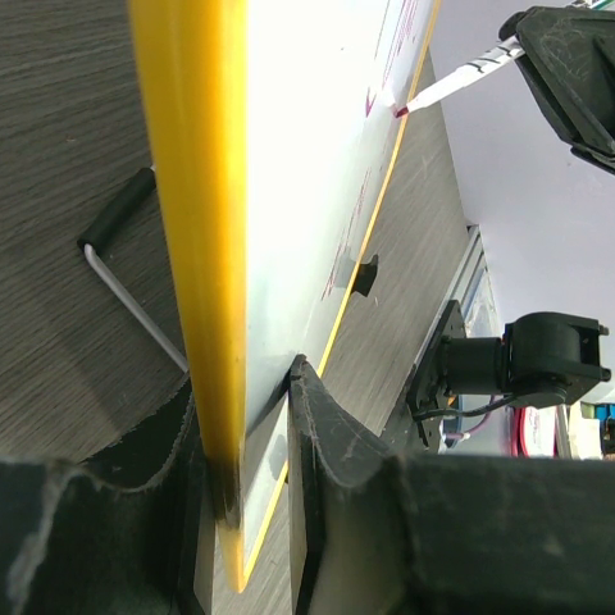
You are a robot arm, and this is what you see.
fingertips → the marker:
21.4 cm
